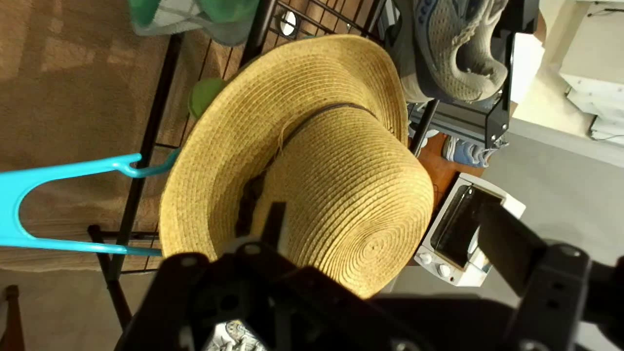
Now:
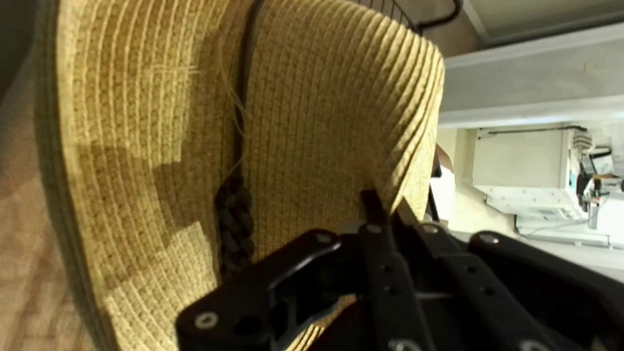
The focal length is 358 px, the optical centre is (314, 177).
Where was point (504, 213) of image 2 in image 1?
[583, 112]
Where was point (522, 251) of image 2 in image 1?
on the gripper
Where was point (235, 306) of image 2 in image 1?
on the gripper
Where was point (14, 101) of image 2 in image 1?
out of view
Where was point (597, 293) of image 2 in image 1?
on the gripper
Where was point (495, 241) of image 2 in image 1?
on the gripper
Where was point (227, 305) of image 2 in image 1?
on the gripper
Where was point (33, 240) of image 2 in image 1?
[8, 23]
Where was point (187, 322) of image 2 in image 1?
on the gripper
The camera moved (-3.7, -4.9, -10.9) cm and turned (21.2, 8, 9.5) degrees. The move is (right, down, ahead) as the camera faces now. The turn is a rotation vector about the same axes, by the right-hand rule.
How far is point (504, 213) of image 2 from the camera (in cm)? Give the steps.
Same point in image 1: (583, 112)
Lens distortion: small
Without the rotation = (583, 112) rotated by (-21.2, -8, -9.5) degrees = (506, 210)
Disparity in y = 210 − 213 = -3 px, too small to triangulate
Depth ≈ 460.6 cm
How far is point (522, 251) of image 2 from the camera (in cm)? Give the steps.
Same point in image 1: it moves with the camera, so can't triangulate
Depth ≈ 11.3 cm
